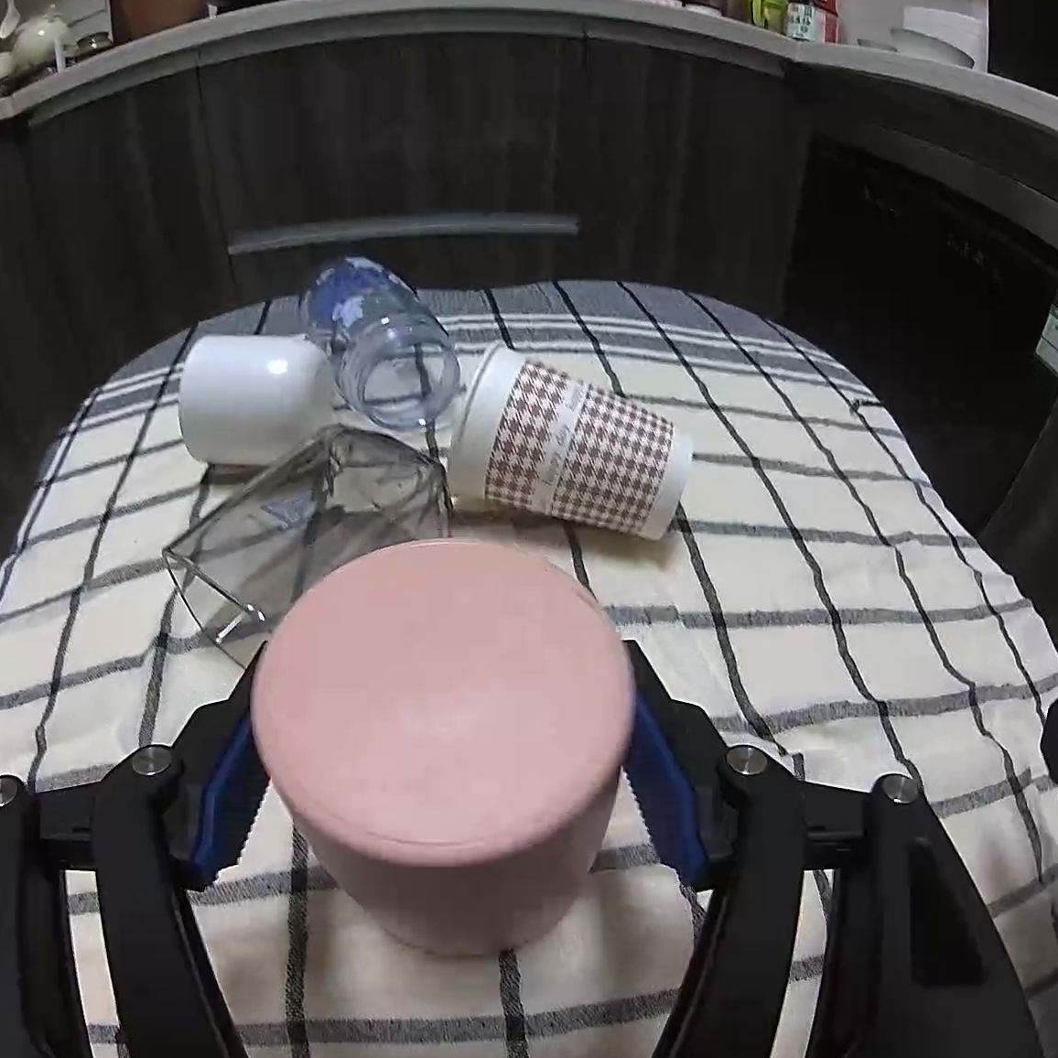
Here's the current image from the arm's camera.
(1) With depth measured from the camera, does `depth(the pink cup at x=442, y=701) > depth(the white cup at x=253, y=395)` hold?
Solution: No
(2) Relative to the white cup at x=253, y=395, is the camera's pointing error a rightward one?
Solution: Yes
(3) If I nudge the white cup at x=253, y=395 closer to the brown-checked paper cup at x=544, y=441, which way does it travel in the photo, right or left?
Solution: Right
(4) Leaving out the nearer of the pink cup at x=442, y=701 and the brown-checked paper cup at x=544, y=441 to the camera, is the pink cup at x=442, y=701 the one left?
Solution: No
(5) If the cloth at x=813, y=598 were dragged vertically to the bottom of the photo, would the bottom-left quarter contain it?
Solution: No
